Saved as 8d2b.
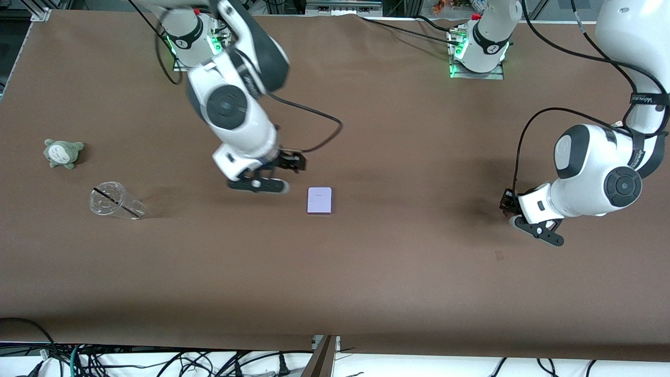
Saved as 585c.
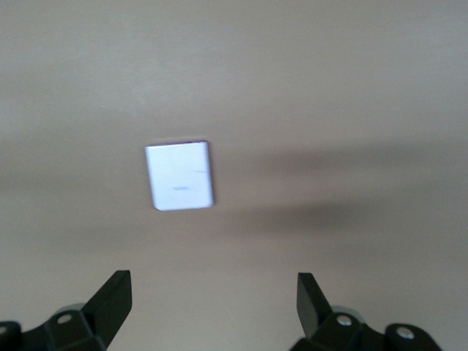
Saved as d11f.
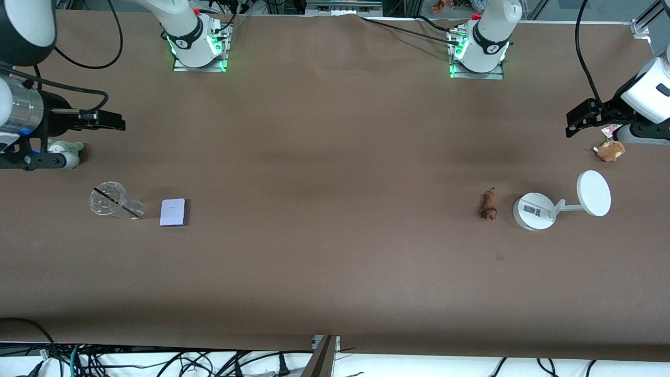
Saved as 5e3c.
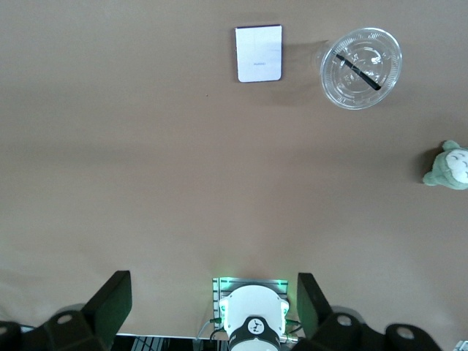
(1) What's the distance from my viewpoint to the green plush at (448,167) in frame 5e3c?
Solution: Roughly 506 mm from the viewpoint.
